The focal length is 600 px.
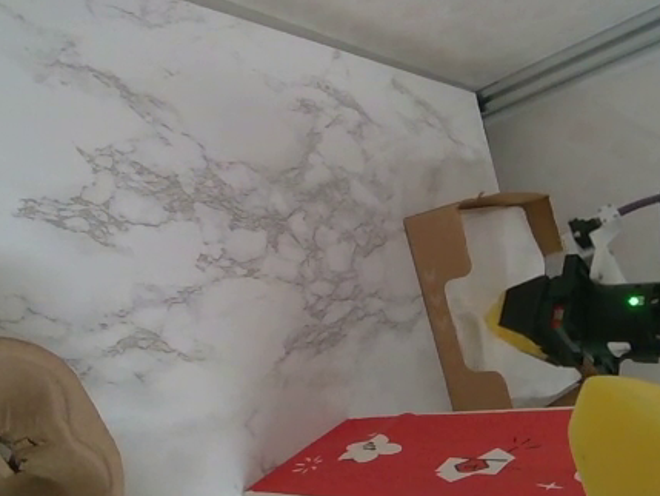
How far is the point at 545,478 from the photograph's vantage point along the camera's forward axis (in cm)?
28.7

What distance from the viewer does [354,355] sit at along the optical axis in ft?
1.56

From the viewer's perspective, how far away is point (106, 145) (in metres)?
0.36

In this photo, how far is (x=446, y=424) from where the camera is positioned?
15.20 inches

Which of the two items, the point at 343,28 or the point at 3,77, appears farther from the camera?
the point at 343,28

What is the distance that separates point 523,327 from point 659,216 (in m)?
0.28

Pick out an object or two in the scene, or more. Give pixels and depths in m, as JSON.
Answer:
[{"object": "brown cardboard box", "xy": [436, 294], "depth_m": 0.549}]

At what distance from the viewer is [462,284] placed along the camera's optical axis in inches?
22.17

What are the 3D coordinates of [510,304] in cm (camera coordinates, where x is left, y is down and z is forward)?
(-15.3, 4.7, 53.8)

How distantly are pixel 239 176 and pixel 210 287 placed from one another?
89mm

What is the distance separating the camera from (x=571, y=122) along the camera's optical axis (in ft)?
2.44

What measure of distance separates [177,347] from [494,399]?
0.29 m

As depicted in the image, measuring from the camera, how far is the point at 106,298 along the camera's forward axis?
1.098 ft

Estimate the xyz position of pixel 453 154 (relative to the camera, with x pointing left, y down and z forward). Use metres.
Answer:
(-0.132, -0.101, 0.665)

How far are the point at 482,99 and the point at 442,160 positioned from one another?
196 millimetres

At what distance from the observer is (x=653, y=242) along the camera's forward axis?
0.69 meters

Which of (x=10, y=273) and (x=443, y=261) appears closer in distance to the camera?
(x=10, y=273)

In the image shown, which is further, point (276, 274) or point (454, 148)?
point (454, 148)
